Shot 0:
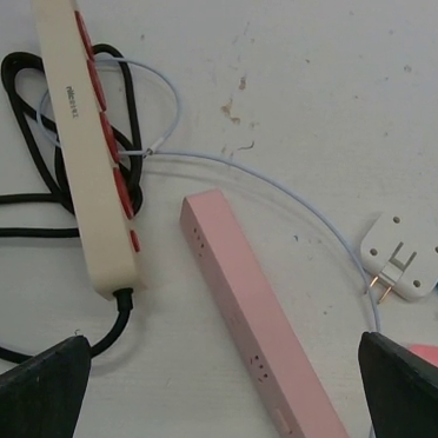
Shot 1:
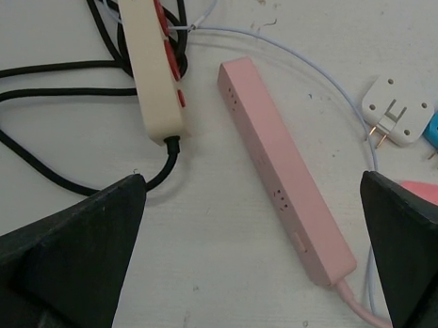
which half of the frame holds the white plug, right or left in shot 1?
Right
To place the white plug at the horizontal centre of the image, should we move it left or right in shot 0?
Left
